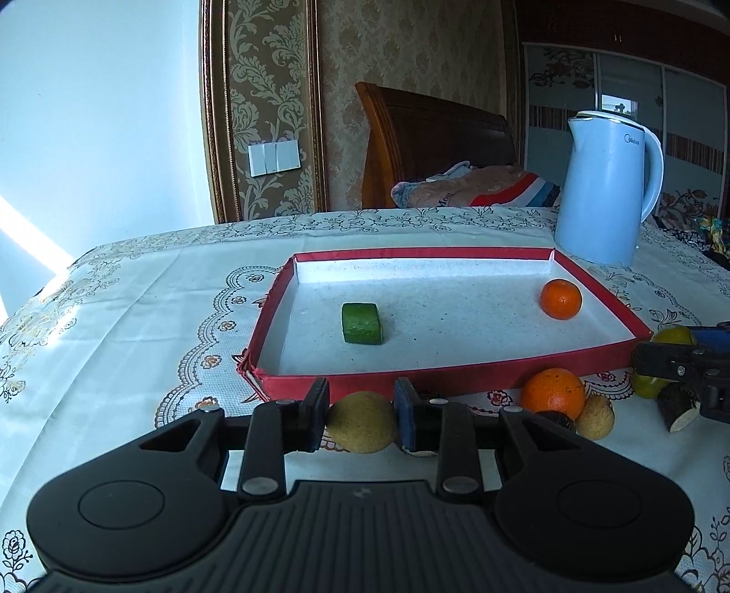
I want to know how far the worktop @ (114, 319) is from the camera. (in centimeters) I'd say 31.3 cm.
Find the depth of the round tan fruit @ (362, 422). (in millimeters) Somewhere near 125 mm.
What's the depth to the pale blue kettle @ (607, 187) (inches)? That's 15.2 in.
